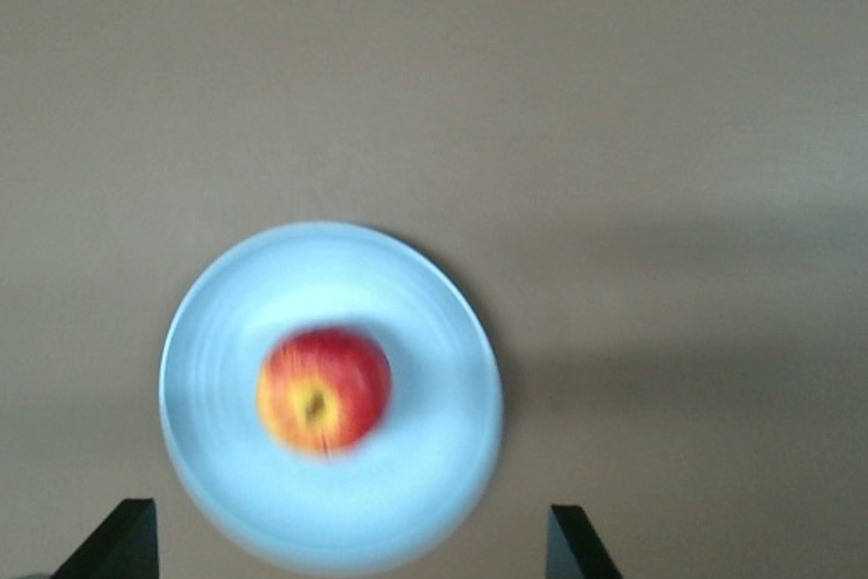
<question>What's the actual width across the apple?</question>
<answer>Around 2.7 inches across.</answer>
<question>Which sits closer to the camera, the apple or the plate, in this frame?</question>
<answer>The apple is nearer the lens.</answer>
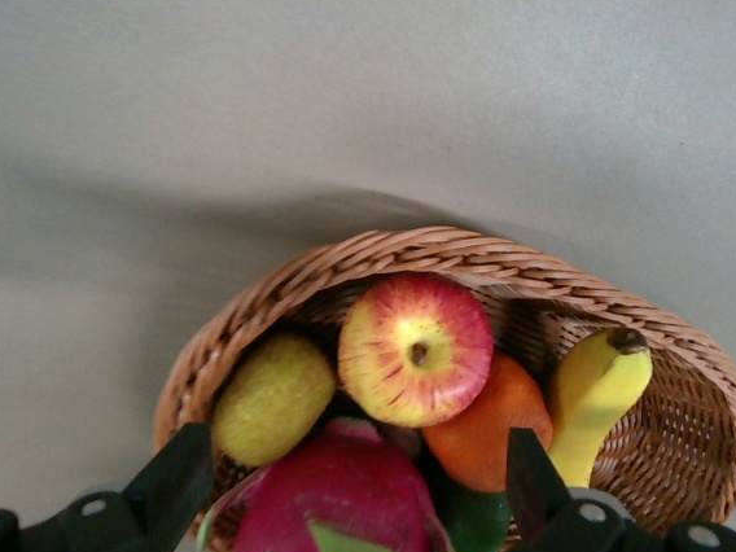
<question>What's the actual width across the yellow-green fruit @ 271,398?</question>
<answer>Around 1.7 inches across.</answer>
